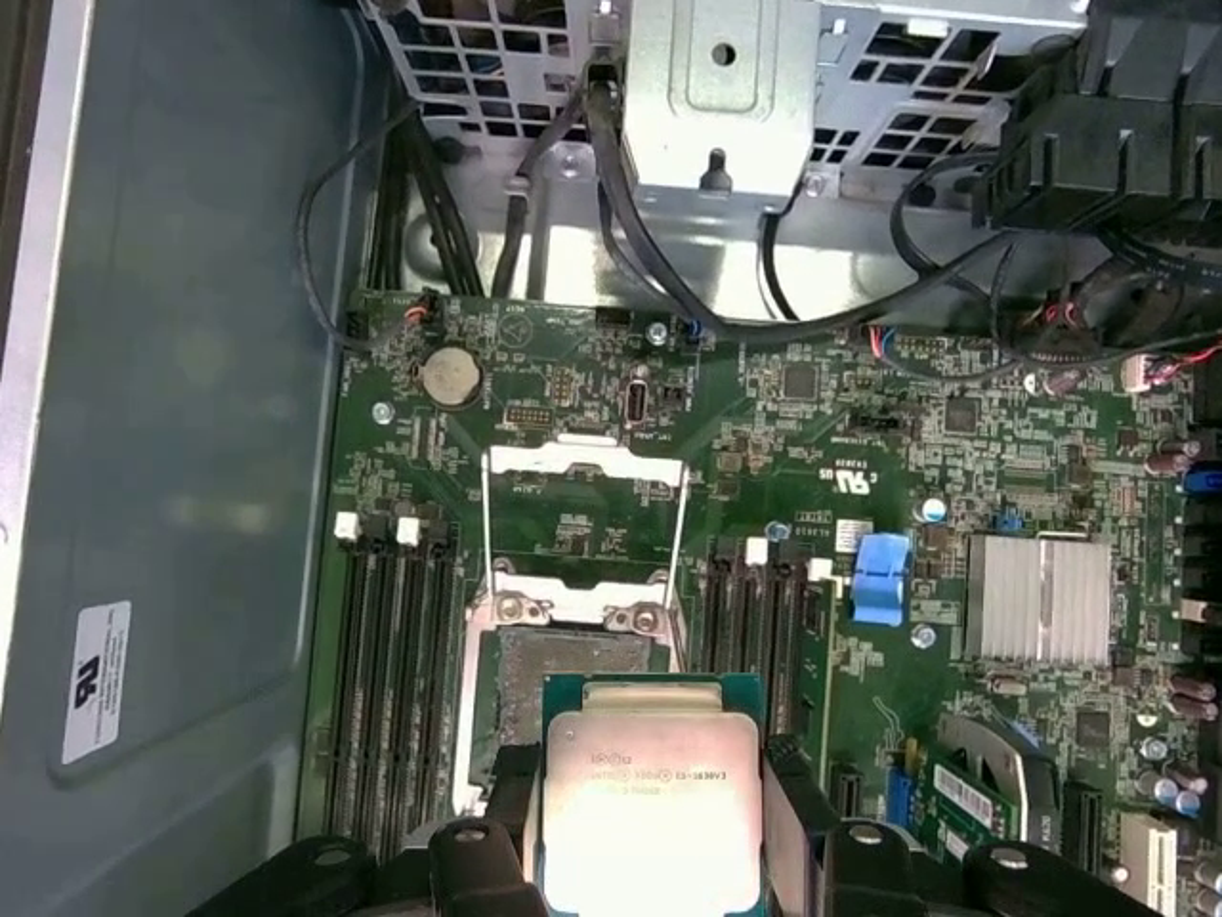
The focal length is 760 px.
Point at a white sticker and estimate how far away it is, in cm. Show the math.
Pixel: (96, 681)
Opposite edges: (88, 754), (105, 606)
Span in the image = √((105 − 88)² + (754 − 606)²) = 149 px
Physical span ≈ 3.0 cm
Distance from the camera = focal length × physical span ÷ span in the image = 760 × 3.0 ÷ 149 = 15.3 cm
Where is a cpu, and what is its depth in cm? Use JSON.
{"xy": [653, 805], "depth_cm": 14.7}
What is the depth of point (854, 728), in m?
0.261
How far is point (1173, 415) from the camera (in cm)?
26.9
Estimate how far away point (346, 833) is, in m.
0.254
